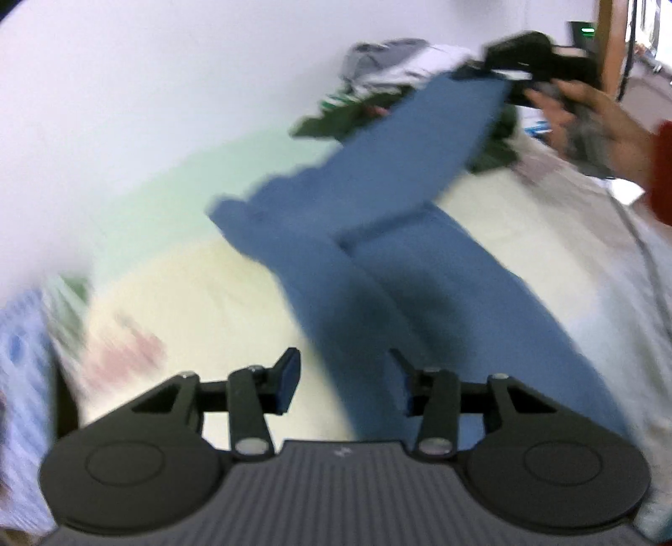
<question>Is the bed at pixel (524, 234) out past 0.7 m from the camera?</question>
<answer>no</answer>
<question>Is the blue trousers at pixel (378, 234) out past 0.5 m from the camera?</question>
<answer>no</answer>
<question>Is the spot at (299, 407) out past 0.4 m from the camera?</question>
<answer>no</answer>
